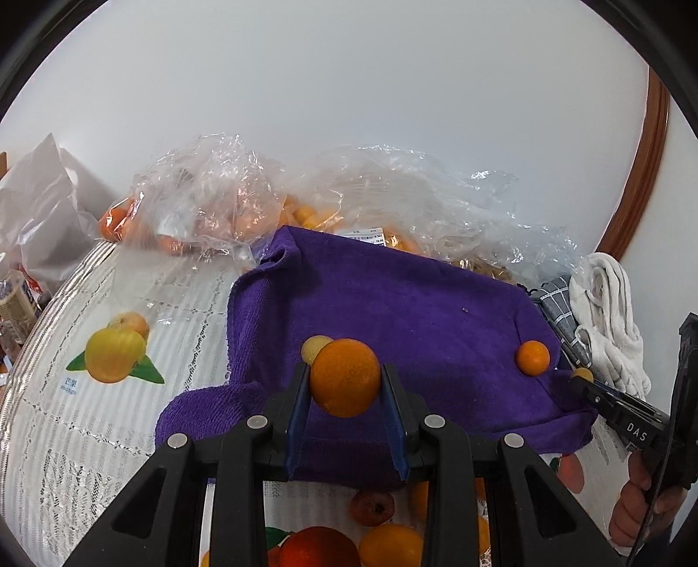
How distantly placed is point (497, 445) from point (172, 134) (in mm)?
444

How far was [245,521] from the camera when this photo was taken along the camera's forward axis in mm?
39

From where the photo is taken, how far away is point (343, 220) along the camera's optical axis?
0.280m

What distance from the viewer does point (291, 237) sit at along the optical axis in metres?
0.230

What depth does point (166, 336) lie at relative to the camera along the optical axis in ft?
0.543

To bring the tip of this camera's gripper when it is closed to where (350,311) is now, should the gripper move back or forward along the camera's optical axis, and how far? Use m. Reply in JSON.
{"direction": "forward", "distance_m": 0.107}

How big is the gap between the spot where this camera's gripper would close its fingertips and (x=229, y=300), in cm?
9.6

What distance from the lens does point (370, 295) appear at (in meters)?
0.262

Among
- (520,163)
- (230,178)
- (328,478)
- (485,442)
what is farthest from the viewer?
(520,163)

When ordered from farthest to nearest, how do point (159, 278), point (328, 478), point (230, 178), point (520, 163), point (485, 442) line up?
point (520, 163) → point (230, 178) → point (159, 278) → point (328, 478) → point (485, 442)

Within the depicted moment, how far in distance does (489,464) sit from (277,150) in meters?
0.368

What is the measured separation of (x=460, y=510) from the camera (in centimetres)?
4.2

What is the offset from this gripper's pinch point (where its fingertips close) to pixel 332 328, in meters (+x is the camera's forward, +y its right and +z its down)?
(0.085, -0.010, -0.014)

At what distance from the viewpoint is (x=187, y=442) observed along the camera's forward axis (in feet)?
0.201

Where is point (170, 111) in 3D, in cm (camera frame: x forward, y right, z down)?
(23.8, -23.7, -25.9)

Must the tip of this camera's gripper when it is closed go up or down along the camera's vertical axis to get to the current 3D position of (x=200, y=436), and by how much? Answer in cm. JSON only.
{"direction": "down", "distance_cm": 2.7}

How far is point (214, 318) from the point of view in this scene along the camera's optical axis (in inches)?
7.58

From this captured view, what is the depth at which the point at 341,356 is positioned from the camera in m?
0.108

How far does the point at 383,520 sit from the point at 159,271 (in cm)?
26.1

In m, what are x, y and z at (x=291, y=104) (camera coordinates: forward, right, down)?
(0.264, -0.067, -0.247)

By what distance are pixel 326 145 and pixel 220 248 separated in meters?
0.195

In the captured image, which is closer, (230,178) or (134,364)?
(134,364)

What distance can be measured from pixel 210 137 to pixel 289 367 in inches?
9.98

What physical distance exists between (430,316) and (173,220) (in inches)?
10.77

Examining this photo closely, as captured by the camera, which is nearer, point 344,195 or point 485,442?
point 485,442

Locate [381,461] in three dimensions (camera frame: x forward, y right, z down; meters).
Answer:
(0.117, 0.018, 0.079)
